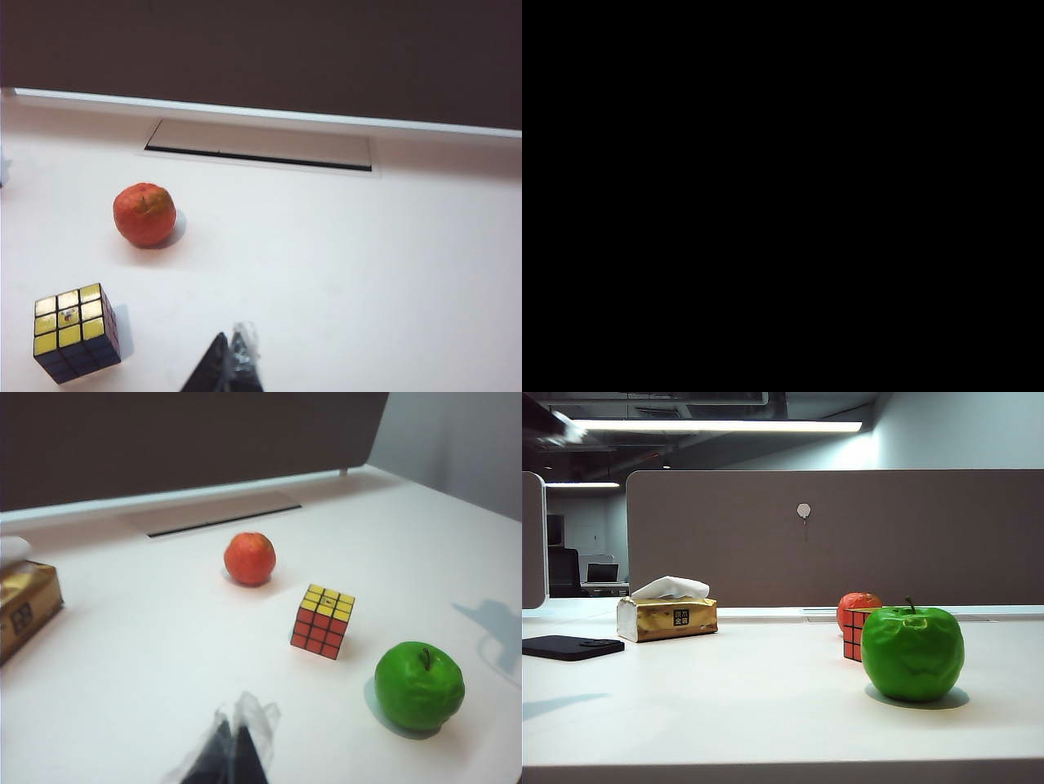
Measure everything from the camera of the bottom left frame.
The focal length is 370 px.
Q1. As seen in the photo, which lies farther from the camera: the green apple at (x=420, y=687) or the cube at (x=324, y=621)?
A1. The cube, it's more distant.

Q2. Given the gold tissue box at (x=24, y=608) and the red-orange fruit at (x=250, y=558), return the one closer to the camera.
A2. The gold tissue box, it seems.

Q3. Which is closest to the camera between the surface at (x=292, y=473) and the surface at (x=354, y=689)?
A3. The surface at (x=354, y=689) is the nearer one.

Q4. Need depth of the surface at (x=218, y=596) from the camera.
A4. It's about 19.8 in away.

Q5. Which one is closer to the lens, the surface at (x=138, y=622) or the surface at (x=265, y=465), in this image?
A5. The surface at (x=138, y=622) is closest.

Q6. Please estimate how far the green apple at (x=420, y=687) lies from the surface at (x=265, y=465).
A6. About 26.1 in apart.

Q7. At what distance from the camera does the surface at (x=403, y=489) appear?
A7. Depth: 42.0 in.

